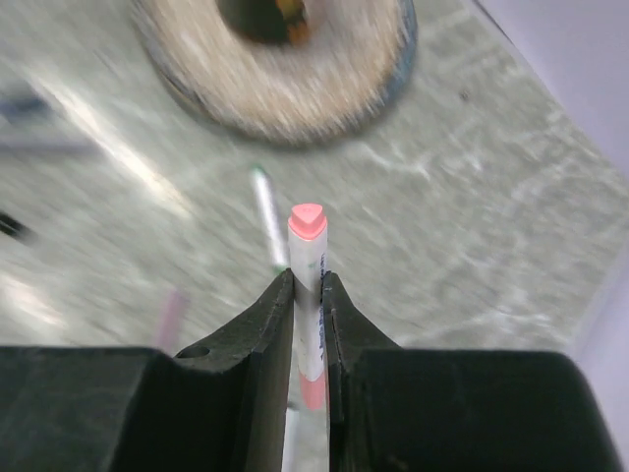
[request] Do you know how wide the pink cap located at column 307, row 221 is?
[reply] 1.2cm
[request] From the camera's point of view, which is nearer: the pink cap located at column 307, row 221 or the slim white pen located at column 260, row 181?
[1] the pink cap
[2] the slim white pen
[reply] 1
